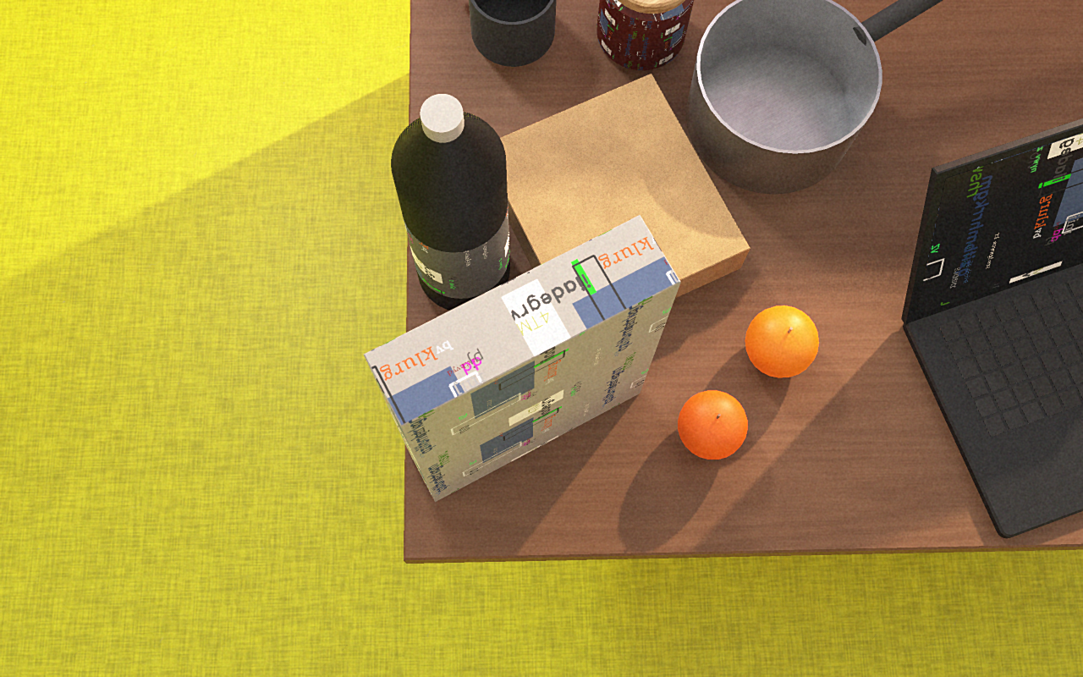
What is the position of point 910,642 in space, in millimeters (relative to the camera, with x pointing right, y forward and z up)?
(512, 1649, -422)

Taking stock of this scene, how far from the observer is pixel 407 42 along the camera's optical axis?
6.282ft

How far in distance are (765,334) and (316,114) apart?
105.0cm

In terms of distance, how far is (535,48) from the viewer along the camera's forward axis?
1.17 metres

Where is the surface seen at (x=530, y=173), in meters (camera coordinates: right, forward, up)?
(-0.010, 1.100, 0.152)

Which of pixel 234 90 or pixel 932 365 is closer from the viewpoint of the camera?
pixel 932 365

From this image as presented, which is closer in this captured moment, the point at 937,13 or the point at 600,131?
the point at 600,131

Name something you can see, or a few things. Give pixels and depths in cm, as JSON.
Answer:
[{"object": "box", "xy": [528, 357], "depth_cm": 78.6}]

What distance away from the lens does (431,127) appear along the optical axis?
0.83m

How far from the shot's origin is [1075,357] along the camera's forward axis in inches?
43.16

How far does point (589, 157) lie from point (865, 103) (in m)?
0.27

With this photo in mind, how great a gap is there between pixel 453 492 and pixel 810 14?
0.56 metres

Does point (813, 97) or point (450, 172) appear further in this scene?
point (813, 97)

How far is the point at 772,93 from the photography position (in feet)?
3.88

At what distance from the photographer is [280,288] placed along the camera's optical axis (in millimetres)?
1789

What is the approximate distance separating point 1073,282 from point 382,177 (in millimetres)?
1062

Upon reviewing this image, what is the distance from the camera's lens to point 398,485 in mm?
1705

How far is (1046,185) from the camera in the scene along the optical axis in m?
1.01
